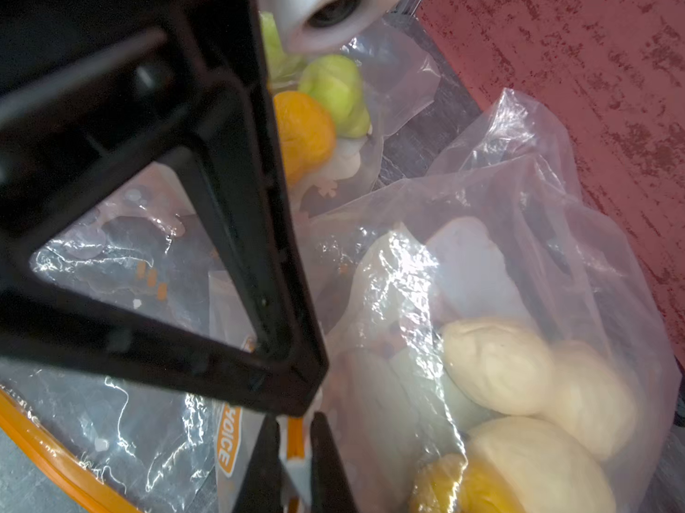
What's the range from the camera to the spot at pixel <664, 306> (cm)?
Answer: Looks like 48.5 centimetres.
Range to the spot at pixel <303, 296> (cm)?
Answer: Roughly 7.6 centimetres.
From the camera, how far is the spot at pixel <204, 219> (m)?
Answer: It's about 0.075 metres away.
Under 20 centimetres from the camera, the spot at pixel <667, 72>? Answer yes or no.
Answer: no
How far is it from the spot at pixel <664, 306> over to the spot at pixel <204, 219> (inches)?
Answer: Somewhere around 24.3 inches.
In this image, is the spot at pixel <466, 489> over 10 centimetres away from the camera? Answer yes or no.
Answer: yes
